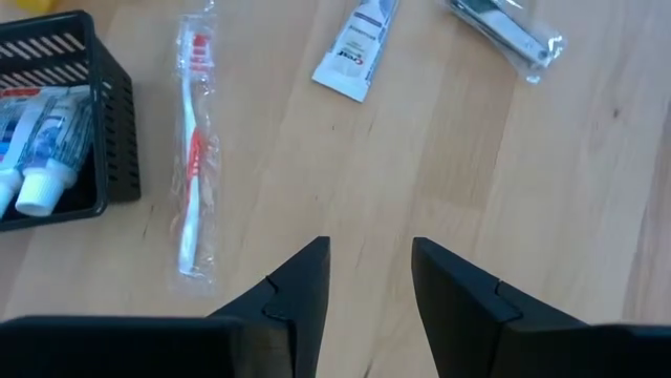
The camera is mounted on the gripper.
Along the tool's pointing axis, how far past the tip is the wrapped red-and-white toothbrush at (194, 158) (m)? Roughly 0.119m ahead of the tips.
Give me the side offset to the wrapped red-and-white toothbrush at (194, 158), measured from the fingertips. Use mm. Looks like 105mm left.
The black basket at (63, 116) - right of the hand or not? No.
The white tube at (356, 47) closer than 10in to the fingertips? Yes.
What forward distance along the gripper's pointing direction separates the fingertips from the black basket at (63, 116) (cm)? About 10.6cm, forward only.
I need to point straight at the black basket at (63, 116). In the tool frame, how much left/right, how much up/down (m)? Go 0.174m left and 0.030m up.
